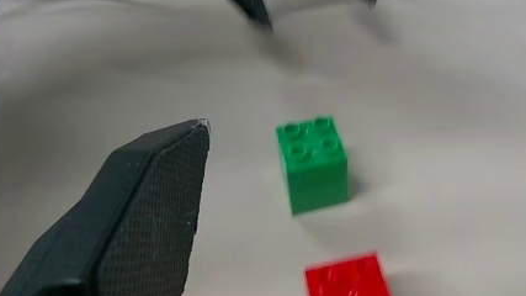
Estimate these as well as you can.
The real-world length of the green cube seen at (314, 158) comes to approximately 4.4 centimeters.
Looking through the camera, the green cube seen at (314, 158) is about 23.3 centimeters away.
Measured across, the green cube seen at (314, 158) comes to 3.1 centimeters.
